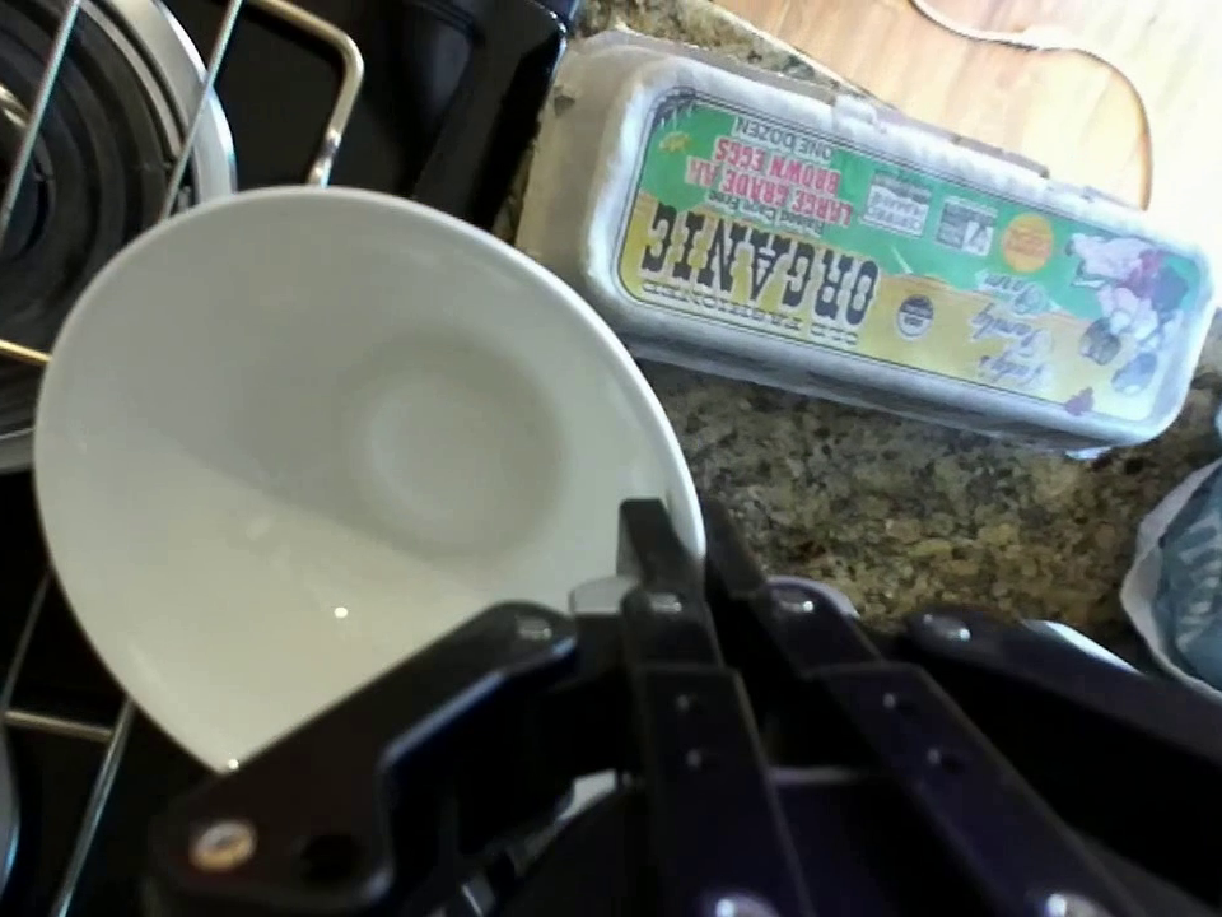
The width of the green-and-yellow label is 6.7 cm.
Of the green-and-yellow label and the bowl, the shallower in depth is the bowl.
The real-world distance between the egg carton seen at x=588, y=177 and the green-and-yellow label seen at x=903, y=274 is approximately 12.1 cm.
